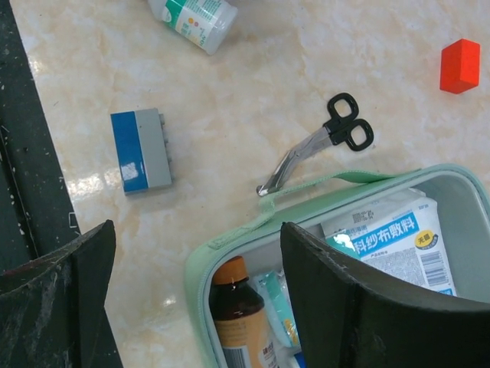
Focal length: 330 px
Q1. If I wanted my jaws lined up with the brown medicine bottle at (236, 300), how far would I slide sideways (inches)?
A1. Roughly 1.1 in to the right for the brown medicine bottle at (236, 300).

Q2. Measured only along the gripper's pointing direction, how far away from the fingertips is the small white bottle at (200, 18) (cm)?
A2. Around 20.7 cm to go.

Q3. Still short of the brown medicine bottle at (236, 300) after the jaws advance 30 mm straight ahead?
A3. Nope.

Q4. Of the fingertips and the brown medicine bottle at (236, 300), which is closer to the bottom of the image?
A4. The brown medicine bottle at (236, 300) is closer to the bottom edge than the fingertips.

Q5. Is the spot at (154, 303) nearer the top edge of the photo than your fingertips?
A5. Nope.

